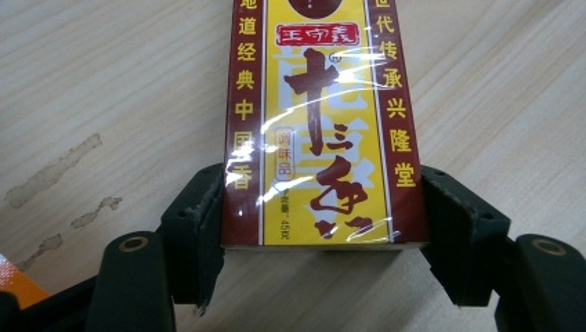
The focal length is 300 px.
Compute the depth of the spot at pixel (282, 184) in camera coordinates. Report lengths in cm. 7.8 centimeters
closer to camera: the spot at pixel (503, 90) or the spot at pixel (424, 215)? The spot at pixel (424, 215)
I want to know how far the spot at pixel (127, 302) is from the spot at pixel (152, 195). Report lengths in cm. 6.6 centimeters
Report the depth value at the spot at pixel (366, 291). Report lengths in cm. 9.9 centimeters
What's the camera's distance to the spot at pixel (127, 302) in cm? 4.8 centimeters
